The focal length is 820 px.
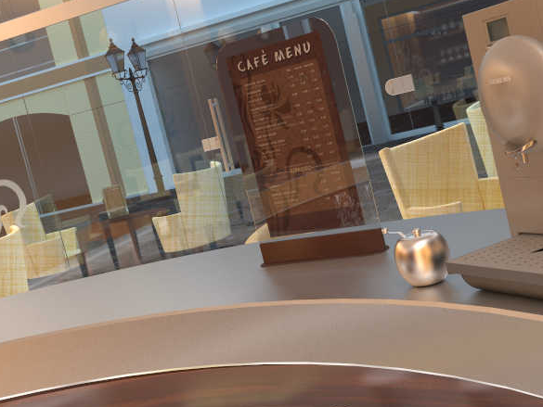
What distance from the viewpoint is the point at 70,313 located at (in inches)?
60.7

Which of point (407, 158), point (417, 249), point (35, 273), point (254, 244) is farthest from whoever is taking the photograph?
point (35, 273)

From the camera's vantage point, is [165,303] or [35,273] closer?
[165,303]

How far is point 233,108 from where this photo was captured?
1514mm

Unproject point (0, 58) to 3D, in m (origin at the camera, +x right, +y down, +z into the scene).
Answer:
(-2.38, -1.27, 7.18)

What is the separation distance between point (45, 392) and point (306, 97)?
71 centimetres

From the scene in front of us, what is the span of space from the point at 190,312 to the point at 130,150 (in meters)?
5.73

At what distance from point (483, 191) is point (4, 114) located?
4.44 m

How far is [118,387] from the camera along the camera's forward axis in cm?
161

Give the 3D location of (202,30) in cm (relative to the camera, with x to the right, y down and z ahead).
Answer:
(-55, -138, 650)

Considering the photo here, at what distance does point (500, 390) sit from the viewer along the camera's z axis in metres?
1.22

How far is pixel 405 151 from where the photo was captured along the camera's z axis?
4760 millimetres

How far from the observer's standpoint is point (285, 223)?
151cm

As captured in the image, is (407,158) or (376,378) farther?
(407,158)

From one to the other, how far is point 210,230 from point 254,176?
5326 millimetres

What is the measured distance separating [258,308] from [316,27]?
48 centimetres

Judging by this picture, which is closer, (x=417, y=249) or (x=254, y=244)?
(x=417, y=249)

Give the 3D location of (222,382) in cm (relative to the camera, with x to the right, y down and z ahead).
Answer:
(-9, 33, 155)

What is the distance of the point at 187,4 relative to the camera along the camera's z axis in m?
6.50

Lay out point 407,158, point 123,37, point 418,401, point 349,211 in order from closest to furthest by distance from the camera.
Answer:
point 418,401 → point 349,211 → point 407,158 → point 123,37

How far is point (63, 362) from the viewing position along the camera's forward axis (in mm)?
1422

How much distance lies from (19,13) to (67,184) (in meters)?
1.53

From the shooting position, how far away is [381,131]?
618 centimetres
